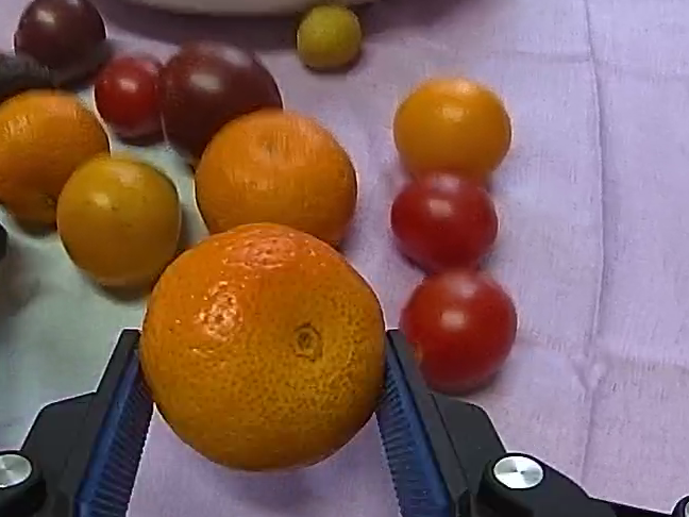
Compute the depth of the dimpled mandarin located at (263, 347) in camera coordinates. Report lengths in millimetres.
About 100 millimetres
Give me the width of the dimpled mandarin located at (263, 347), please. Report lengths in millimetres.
About 41 millimetres
